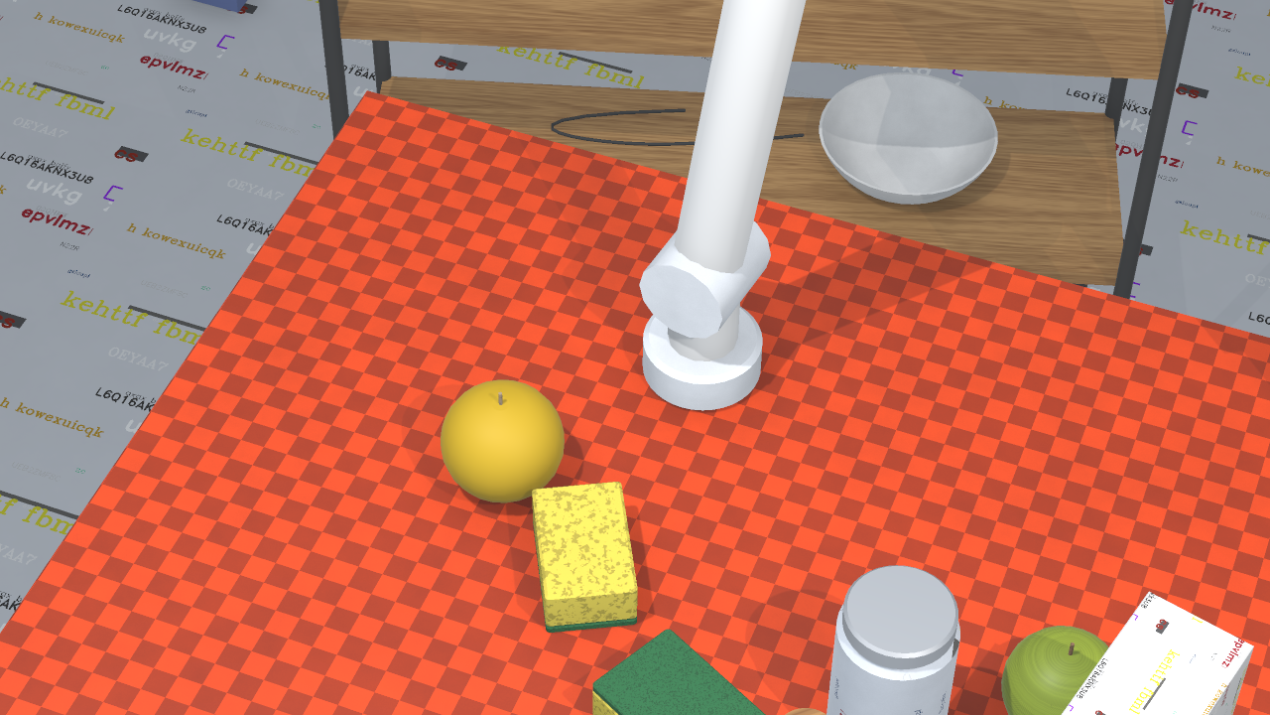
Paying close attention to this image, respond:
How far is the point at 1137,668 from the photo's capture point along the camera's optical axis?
4.513 feet

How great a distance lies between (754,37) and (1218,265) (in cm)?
165.8

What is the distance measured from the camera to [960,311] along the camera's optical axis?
73.29 inches

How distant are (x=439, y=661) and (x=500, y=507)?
13.0 centimetres

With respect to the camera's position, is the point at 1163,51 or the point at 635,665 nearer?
the point at 635,665

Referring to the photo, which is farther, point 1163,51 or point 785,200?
point 785,200

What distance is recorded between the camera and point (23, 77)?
3286 millimetres

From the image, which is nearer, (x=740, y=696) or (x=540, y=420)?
(x=740, y=696)

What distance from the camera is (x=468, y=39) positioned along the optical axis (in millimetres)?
2481

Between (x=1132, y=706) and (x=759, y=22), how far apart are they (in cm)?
45.6

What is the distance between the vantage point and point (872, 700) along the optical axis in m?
1.530

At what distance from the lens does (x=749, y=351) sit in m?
1.787

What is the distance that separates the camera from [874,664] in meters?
1.511

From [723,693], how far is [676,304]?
279 mm

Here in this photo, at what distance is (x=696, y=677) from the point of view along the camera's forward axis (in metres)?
1.600

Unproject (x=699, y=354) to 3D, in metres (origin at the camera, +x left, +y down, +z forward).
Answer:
(-0.044, -0.002, 1.776)

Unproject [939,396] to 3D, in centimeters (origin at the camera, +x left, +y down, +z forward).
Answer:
(-21.0, 2.7, 180.7)
